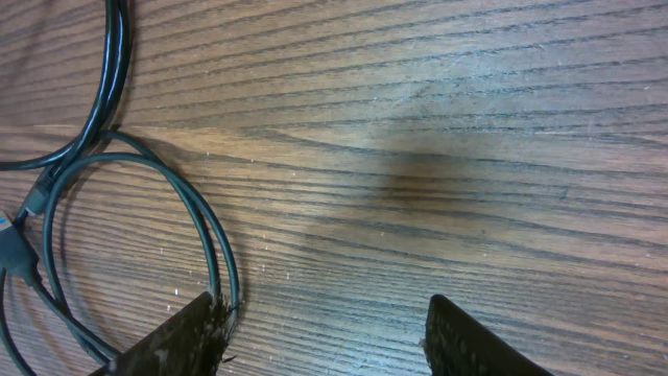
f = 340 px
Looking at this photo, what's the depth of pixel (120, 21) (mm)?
167 mm
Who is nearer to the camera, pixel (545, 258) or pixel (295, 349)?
Pixel (545, 258)
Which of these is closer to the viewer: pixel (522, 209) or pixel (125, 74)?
Pixel (522, 209)
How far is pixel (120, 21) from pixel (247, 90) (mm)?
77 mm
